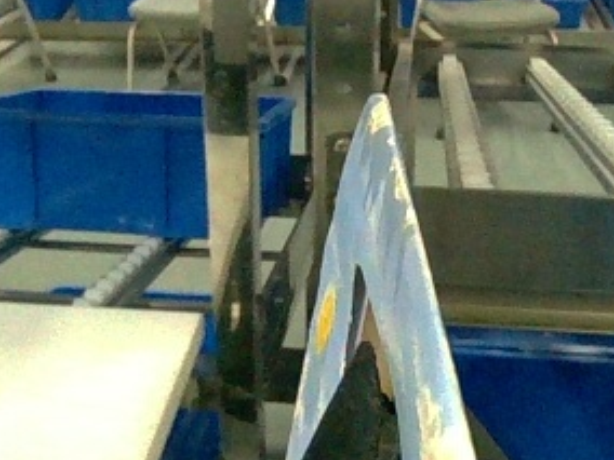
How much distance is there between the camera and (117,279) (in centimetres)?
99.3

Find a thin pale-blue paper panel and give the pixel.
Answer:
(370, 219)

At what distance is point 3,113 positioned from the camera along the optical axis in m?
1.141

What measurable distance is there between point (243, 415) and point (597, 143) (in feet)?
1.400

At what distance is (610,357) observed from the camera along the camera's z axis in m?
1.110

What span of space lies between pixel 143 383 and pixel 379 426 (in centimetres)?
60.1

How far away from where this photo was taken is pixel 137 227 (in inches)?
45.93

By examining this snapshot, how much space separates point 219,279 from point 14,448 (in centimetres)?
20.5

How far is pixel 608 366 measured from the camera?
109.9cm

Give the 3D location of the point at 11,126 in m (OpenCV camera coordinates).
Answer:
(-0.393, -0.139, 1.150)

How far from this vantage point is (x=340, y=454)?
77mm

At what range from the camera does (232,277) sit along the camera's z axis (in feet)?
2.336

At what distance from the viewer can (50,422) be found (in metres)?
0.617

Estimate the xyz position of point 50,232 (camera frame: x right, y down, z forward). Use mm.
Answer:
(-374, 2, 1274)
